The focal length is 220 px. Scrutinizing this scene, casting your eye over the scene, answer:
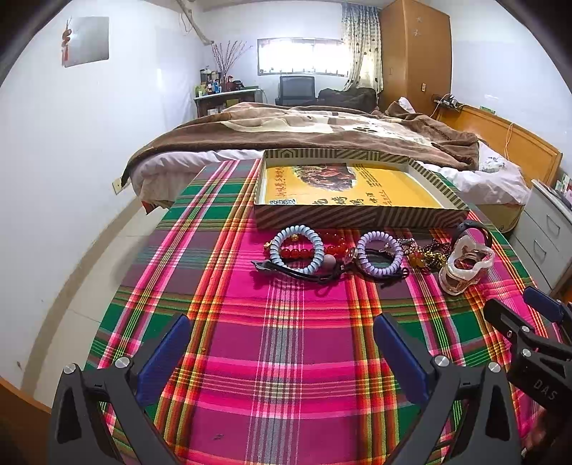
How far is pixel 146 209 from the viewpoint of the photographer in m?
0.782

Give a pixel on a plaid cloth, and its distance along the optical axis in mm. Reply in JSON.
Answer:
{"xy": [286, 339], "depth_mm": 159}

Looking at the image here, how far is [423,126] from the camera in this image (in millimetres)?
1207

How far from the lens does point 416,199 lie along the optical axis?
320 millimetres

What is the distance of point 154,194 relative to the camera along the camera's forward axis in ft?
2.164

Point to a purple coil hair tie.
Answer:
(380,254)

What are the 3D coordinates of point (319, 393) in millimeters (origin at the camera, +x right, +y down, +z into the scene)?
(24, 97, 126)

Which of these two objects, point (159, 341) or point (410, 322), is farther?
point (410, 322)

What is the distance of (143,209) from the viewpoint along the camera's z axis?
4.463 ft

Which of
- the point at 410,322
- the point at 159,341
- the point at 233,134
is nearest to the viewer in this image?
the point at 159,341

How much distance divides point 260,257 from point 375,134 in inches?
41.60

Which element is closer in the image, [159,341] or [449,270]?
[159,341]

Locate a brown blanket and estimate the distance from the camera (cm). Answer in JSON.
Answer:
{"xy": [322, 132], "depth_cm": 83.7}

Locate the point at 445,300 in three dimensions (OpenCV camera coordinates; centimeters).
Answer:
(16.3, 5.1, 17.4)

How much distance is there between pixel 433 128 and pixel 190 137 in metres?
1.566

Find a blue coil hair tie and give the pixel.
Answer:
[297,249]

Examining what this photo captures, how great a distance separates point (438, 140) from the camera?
1.052m

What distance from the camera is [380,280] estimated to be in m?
0.200

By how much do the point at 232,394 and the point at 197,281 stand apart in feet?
0.380

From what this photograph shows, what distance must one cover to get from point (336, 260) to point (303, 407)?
0.139 m

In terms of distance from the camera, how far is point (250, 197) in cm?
32.9
